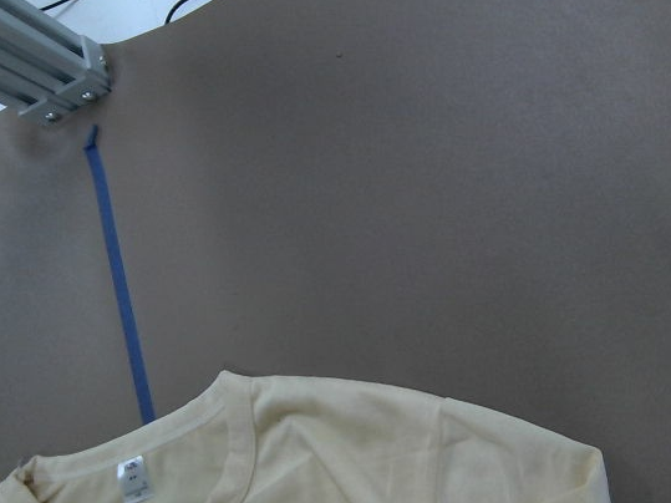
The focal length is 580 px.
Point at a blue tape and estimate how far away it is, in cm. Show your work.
Location: (95, 161)
Opposite edges: (89, 133), (147, 422)
Apparent span = sqrt((147 - 89)**2 + (422 - 133)**2) = 295 px
Real span ~ 20.1 cm
Depth = focal length * real span / apparent span = 580 * 20.1 / 295 = 39.5 cm
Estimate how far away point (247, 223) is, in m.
0.352
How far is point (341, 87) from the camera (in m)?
0.343
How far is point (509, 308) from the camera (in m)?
0.297
